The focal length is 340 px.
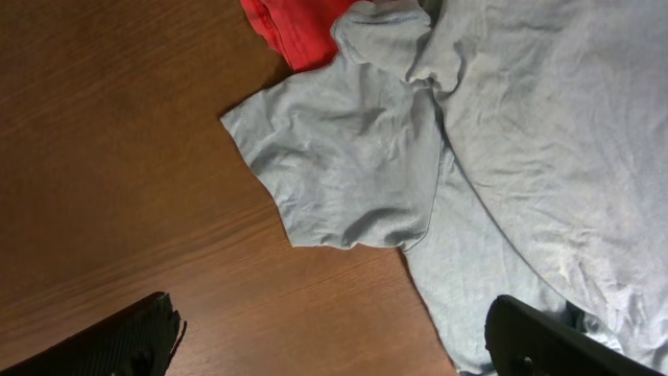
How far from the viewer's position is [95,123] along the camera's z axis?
0.30 metres

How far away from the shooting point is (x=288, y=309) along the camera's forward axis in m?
0.35

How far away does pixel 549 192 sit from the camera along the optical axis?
0.31 metres

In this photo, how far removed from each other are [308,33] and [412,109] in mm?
104

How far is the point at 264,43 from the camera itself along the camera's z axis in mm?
280

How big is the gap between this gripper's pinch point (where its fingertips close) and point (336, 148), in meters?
0.21

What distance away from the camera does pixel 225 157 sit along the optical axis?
30.5cm

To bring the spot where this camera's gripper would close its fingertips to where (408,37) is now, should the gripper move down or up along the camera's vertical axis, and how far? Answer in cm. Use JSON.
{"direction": "up", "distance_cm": 13.7}

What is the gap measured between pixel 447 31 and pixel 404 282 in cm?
23.5

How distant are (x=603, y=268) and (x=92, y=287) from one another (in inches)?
20.37

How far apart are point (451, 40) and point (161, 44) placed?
230mm

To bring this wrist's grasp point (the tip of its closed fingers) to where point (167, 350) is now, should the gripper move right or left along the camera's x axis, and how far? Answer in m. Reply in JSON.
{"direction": "left", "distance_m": 0.045}

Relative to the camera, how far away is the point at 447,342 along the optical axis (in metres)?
0.36

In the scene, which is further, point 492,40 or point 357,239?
point 357,239

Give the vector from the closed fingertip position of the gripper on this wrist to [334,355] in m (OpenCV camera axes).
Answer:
(0.004, 0.150, 0.275)

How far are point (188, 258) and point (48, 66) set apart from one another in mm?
204

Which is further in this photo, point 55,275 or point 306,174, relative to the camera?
point 55,275

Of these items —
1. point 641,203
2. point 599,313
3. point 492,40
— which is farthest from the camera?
point 599,313

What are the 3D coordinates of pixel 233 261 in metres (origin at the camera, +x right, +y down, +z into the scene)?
(-0.096, 0.074, 0.334)

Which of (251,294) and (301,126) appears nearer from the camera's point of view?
(301,126)

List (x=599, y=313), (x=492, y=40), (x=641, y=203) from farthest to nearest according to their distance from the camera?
(x=599, y=313)
(x=641, y=203)
(x=492, y=40)

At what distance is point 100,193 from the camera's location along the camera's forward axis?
0.31 metres

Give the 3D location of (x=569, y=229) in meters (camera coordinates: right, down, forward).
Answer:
(0.229, 0.041, 0.323)

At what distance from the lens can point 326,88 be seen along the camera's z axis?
0.28 meters

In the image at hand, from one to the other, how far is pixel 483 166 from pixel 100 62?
0.34m

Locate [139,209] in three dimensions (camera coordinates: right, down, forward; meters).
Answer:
(-0.180, 0.021, 0.317)

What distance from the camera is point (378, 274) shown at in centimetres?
34.3
